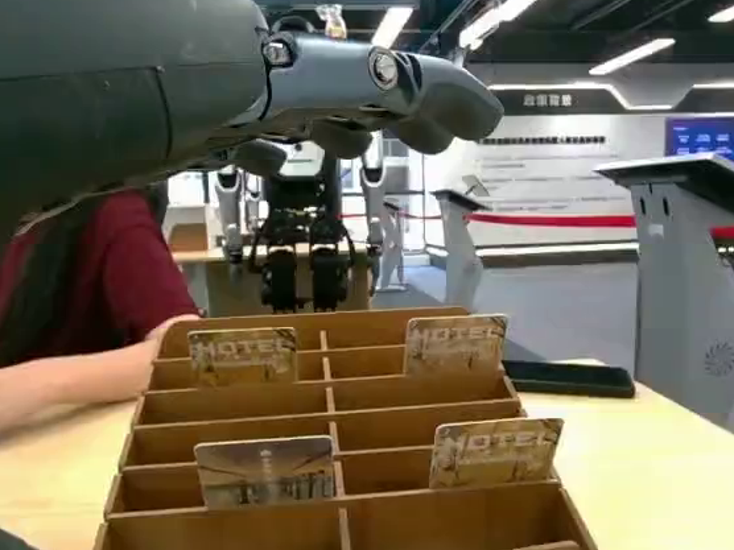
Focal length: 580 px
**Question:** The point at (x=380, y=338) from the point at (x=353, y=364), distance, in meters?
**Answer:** roughly 0.025 m

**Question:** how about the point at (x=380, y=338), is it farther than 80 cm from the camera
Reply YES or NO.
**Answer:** NO

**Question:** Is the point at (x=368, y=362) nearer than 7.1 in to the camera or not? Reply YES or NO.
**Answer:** NO

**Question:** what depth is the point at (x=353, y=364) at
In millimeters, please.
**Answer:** It's about 314 mm away.

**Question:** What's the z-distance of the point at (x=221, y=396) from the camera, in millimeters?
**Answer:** Approximately 286 mm.

